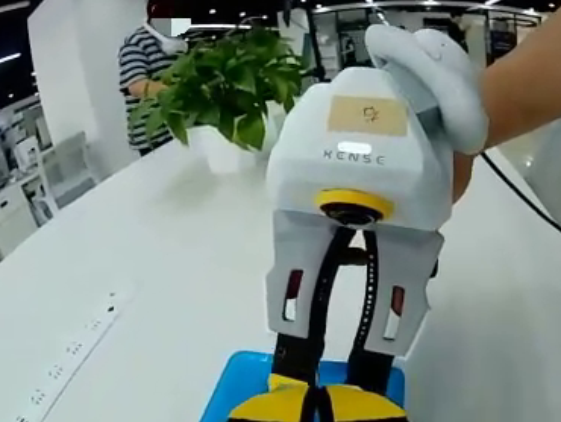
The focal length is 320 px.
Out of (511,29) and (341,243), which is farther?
(511,29)

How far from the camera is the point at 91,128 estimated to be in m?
2.63

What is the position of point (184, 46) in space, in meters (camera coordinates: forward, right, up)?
(1.356, -0.478, 0.797)

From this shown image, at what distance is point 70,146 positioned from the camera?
2084 millimetres

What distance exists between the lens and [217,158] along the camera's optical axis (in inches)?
28.52

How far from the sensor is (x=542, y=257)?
0.954 ft

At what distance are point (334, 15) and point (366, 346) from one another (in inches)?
249.85

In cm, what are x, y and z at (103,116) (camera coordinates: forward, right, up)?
(265.4, -170.6, 93.4)

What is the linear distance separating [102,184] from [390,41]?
1.07m

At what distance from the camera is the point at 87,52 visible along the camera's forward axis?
7.858 ft

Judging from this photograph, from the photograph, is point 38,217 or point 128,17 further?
point 128,17

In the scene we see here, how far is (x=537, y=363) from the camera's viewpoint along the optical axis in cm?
18.2

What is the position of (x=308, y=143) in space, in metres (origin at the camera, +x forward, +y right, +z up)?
(0.099, 0.009, 0.021)

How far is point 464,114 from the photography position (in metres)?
0.09

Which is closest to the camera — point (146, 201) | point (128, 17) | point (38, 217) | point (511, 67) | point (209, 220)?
point (511, 67)

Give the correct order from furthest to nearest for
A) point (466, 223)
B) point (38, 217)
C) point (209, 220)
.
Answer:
point (38, 217) > point (209, 220) > point (466, 223)

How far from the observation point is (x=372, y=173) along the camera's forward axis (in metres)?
0.09

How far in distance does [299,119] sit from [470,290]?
0.922 ft

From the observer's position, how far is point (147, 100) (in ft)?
2.08

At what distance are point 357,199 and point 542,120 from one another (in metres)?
0.17

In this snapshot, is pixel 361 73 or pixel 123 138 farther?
pixel 123 138

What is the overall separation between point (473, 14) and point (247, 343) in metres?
6.17

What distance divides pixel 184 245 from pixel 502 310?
0.43 meters
